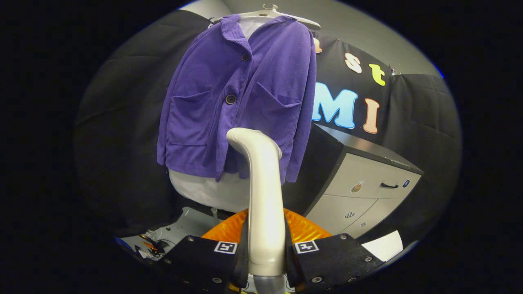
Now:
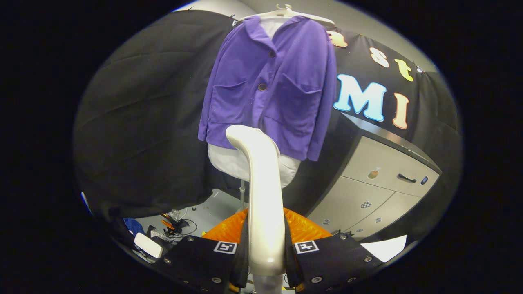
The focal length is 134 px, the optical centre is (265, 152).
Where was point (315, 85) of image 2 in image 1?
[295, 96]
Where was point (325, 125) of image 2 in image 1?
[305, 143]
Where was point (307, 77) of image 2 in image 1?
[285, 87]
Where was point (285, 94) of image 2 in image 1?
[259, 108]
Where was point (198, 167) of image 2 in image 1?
[164, 186]
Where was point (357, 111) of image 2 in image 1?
[327, 120]
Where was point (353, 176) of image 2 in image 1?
[336, 193]
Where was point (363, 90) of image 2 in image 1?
[334, 97]
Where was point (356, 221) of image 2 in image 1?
[340, 230]
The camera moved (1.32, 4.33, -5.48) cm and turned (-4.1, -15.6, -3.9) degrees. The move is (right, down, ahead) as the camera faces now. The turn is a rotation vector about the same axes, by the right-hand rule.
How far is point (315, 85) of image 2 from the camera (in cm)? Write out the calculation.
Match in image 1: (295, 96)
Lens distortion: too large to triangulate
Estimated depth ≈ 26.6 cm
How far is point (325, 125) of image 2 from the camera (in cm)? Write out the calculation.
Match in image 1: (305, 143)
Lens distortion: too large to triangulate
Estimated depth ≈ 31.3 cm
